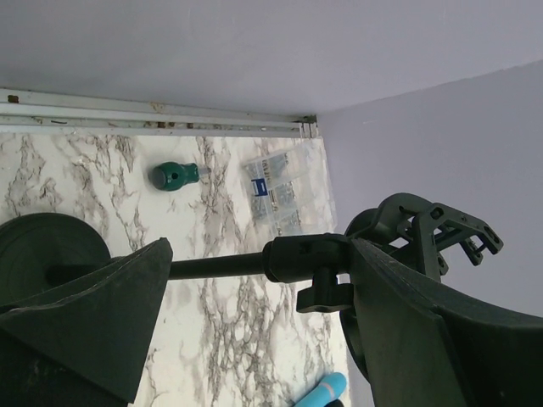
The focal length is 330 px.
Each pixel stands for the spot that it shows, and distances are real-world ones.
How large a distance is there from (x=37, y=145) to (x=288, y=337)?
0.485 meters

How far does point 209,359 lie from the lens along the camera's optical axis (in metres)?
0.448

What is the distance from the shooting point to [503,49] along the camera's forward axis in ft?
1.393

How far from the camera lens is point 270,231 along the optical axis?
559 mm

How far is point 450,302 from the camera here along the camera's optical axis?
7.7 centimetres

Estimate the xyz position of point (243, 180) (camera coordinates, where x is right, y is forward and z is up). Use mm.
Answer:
(-48, 516, 43)

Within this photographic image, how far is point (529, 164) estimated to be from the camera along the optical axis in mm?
546

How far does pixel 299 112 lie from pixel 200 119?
0.851 ft

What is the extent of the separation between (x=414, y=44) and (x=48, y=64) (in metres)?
0.346

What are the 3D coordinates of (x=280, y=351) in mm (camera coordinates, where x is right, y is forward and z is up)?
(12, 577, -251)

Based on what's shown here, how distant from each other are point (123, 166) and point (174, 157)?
2.75 inches

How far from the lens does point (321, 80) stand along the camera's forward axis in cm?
44.2

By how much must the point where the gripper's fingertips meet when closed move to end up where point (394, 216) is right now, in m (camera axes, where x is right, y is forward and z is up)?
(0.074, 0.036, 0.014)

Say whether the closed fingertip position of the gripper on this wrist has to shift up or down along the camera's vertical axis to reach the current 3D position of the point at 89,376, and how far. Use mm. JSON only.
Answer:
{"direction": "down", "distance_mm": 26}

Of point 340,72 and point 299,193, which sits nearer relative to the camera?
point 340,72

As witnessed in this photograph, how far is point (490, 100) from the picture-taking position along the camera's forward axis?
0.562 m

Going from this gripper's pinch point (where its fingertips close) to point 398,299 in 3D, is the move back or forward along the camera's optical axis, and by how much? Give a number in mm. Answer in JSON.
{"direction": "back", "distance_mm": 61}

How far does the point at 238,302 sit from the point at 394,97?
48.7cm

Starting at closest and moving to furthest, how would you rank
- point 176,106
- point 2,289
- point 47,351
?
point 47,351 < point 2,289 < point 176,106

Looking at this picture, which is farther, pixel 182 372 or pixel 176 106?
pixel 176 106

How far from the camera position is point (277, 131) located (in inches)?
24.47

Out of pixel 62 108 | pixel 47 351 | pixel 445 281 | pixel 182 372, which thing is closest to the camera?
pixel 47 351

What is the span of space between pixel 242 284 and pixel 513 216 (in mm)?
481

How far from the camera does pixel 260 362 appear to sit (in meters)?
0.533

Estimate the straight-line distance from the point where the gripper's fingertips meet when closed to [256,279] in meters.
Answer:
0.396

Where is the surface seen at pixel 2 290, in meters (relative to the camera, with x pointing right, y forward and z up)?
(-0.212, 0.257, -0.065)

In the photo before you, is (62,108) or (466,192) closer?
(62,108)
